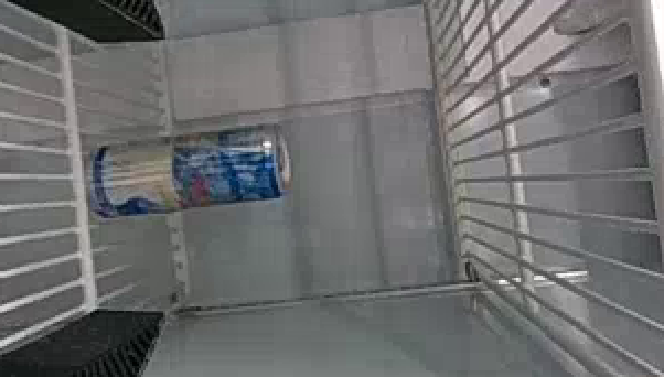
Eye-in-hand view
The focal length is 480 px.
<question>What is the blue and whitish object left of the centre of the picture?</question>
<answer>It is a can lying on its side.</answer>
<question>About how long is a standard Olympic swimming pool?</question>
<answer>50 metres</answer>
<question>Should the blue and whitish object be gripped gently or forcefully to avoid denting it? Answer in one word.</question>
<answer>Gently</answer>
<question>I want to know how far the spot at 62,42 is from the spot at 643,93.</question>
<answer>Roughly 13.1 inches in a straight line.</answer>
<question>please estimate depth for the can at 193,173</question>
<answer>Maybe 12.2 inches.</answer>
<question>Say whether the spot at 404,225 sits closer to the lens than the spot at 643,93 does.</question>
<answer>No.</answer>
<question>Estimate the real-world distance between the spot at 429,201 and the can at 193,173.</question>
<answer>Approximately 9.9 inches.</answer>
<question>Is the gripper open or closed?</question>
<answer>The gripper is open, with its black ridged fingers spread apart.</answer>
